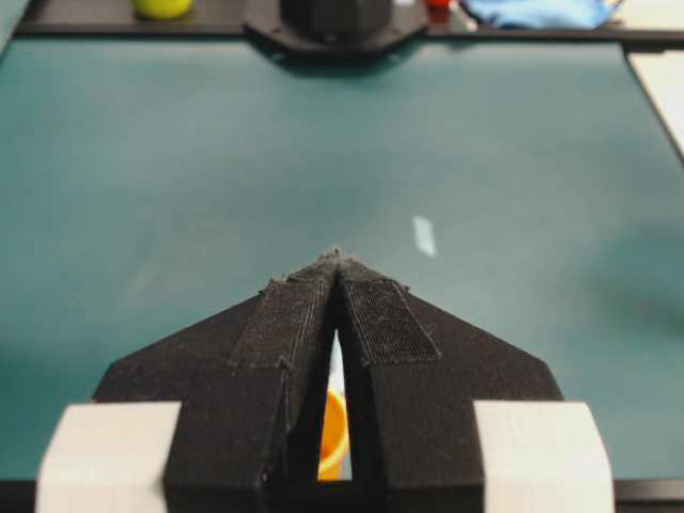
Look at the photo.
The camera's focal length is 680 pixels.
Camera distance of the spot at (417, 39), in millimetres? 797 mm.
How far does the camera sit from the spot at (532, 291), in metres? 0.507 m.
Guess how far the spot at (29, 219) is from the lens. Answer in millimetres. 556 mm.
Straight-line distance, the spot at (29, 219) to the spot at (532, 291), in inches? 15.9 in.
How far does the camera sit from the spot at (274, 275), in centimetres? 51.4 cm.
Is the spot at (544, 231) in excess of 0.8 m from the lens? No.
